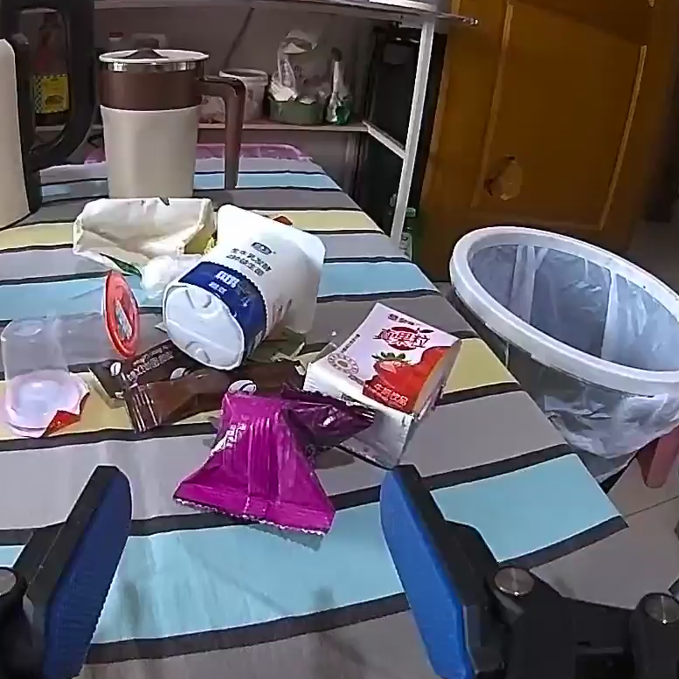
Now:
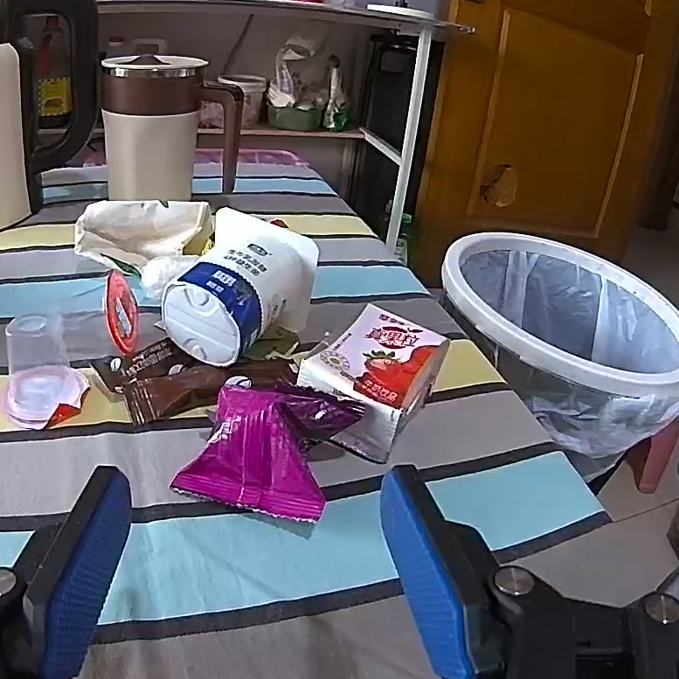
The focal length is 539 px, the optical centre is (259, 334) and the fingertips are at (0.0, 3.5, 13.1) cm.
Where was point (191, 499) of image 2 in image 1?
[195, 510]
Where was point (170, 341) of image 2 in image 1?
[172, 344]
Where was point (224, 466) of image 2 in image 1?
[229, 475]
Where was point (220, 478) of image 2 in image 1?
[225, 488]
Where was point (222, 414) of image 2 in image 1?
[226, 421]
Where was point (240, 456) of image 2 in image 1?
[245, 465]
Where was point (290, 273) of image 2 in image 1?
[295, 272]
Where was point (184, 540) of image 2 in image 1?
[188, 554]
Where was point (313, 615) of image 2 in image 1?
[322, 631]
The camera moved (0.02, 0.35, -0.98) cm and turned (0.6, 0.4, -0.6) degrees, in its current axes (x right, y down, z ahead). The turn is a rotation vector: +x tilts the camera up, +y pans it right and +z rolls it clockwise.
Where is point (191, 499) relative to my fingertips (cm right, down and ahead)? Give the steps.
In image 1: (195, 510)
Lens distortion: small
Corrected for the turn = (195, 510) rotated by (-0.6, -0.4, 0.6) degrees = (189, 516)
Parallax in y = 516 - 499 = 17 px
Pixels from centre = 516 - 334 = 182 px
Depth = (focal length * move down - pixels from centre * move ahead) / parallax = (539 * 0.35 - 182 * (-0.98)) / 17 = (188.65 - (-178.36)) / 17 = 367.01 / 17 = 21.6 cm
Right of the camera ≈ -2.8 cm
Down from the camera ≈ 6.9 cm
From the fingertips = (right, down, depth) - fingertips = (-2.8, 6.9, 21.6) - (0.0, 3.5, 13.1) = (-2.8, 3.4, 8.5) cm
Between the fingers? no
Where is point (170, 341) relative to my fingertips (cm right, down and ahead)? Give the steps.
In image 1: (172, 344)
Lens distortion: small
Corrected for the turn = (172, 344) rotated by (-0.6, -0.4, 0.6) degrees = (168, 349)
Parallax in y = 349 - 341 = 8 px, too small to triangulate
Estimated depth ≈ 28.1 cm
Right of the camera = (x - centre x) * depth / focal length = (170 - 259) * 28.1 / 539 = -4.6 cm
Down from the camera = (y - centre y) * depth / focal length = (341 - 334) * 28.1 / 539 = 0.4 cm
From the fingertips = (right, down, depth) - fingertips = (-4.6, 0.4, 28.1) - (0.0, 3.5, 13.1) = (-4.6, -3.1, 15.0) cm
Between the fingers? no
